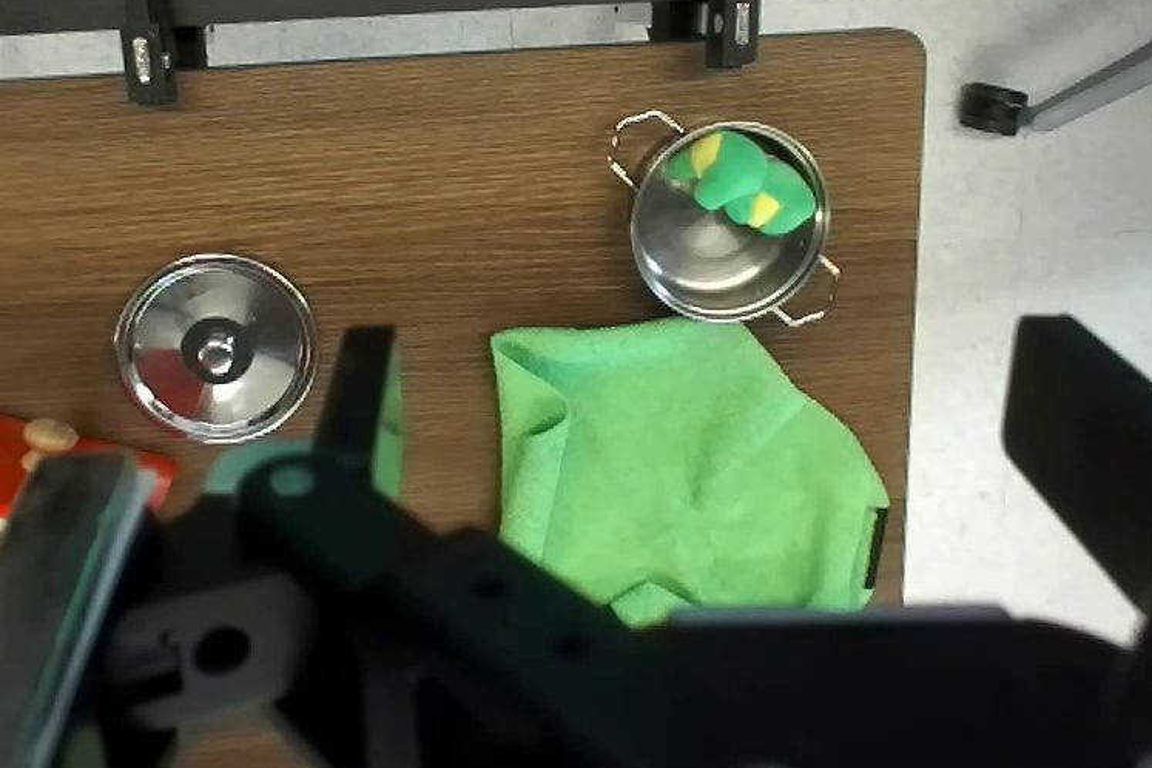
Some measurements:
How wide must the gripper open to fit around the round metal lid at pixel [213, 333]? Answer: 9.3 cm
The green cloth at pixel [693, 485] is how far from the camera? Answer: 57.4 cm
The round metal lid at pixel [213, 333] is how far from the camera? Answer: 53.5 cm
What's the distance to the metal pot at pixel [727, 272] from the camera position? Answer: 54.1 cm
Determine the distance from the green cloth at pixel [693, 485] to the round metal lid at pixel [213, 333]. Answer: 24.9 cm
